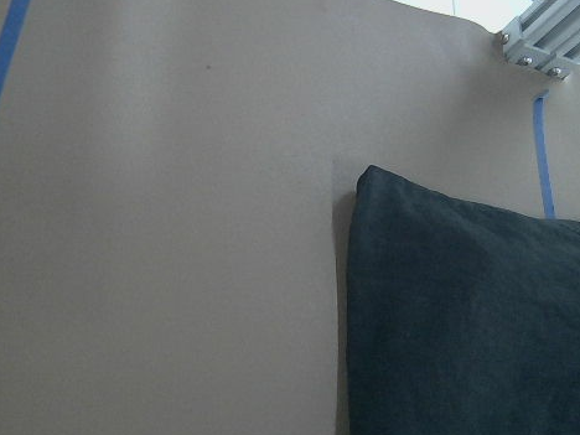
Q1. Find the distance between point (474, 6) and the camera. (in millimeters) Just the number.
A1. 691

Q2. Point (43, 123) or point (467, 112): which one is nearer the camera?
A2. point (43, 123)

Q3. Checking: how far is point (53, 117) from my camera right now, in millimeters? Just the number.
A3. 337

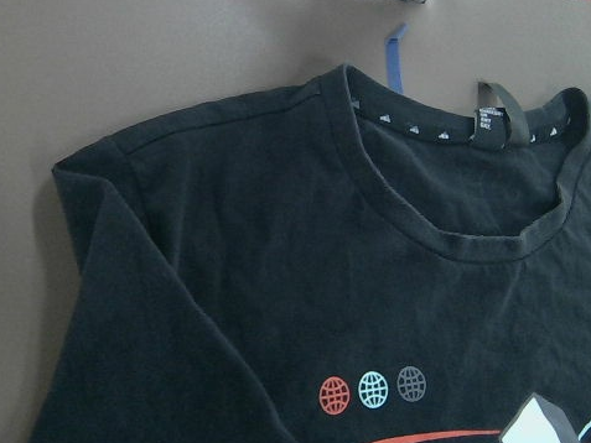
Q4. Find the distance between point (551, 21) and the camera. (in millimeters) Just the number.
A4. 436

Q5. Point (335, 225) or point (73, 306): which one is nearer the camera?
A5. point (73, 306)

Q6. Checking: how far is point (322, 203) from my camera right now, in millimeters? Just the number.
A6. 311

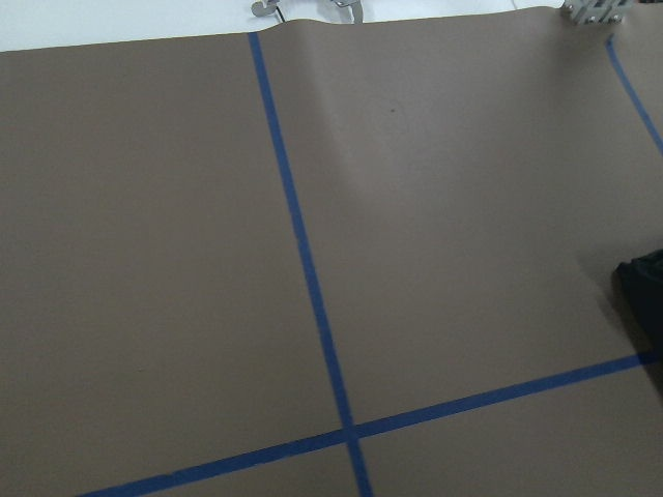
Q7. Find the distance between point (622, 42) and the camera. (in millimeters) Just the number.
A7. 558

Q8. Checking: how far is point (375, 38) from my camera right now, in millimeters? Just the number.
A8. 515

